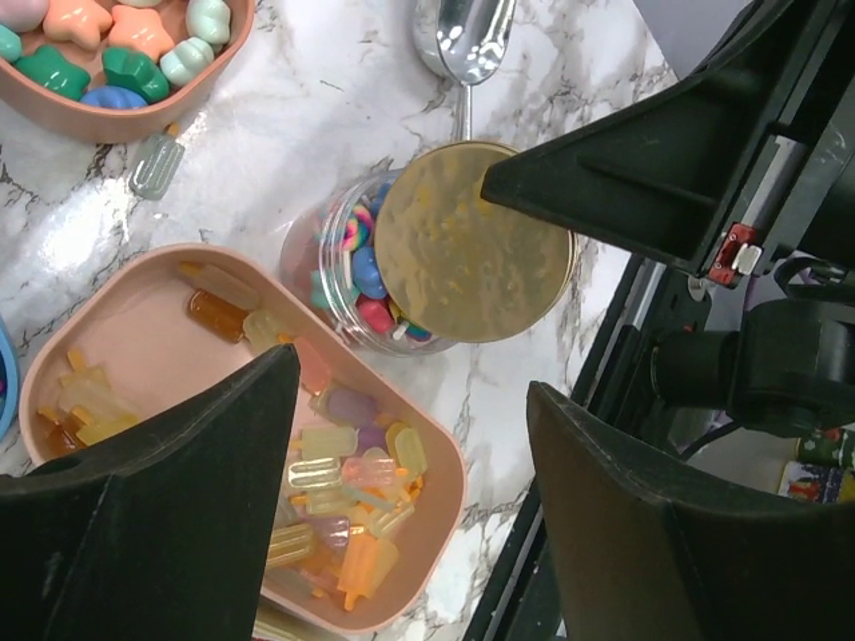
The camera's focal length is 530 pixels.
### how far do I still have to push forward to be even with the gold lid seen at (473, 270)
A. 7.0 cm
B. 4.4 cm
A

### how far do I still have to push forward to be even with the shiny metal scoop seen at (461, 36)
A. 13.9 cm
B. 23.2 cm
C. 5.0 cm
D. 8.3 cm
B

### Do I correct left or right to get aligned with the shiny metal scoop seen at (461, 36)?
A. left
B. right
B

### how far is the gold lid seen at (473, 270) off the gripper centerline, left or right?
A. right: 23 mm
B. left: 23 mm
A

